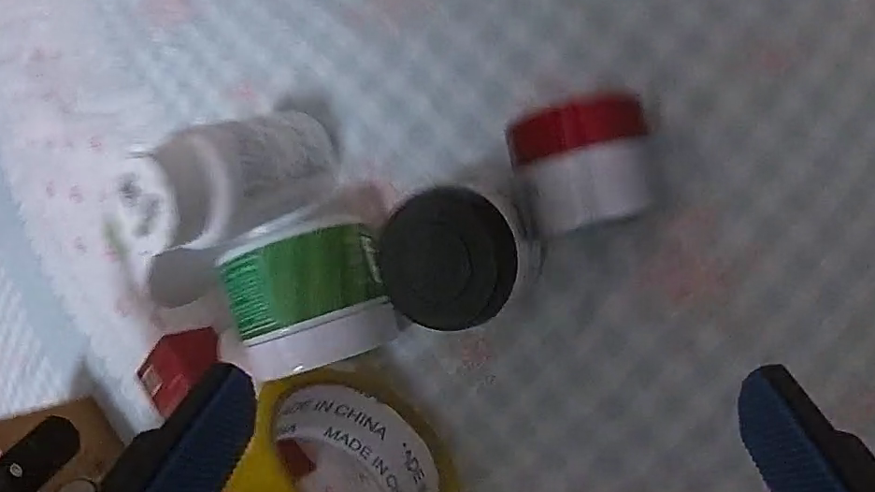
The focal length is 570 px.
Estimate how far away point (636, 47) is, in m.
0.219
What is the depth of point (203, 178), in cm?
19.1
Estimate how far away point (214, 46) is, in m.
0.292
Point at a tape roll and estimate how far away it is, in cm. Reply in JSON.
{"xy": [343, 486], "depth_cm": 22.8}
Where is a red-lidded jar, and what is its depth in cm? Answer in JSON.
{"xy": [586, 164], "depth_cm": 18.4}
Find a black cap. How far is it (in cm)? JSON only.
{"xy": [448, 257], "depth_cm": 19.8}
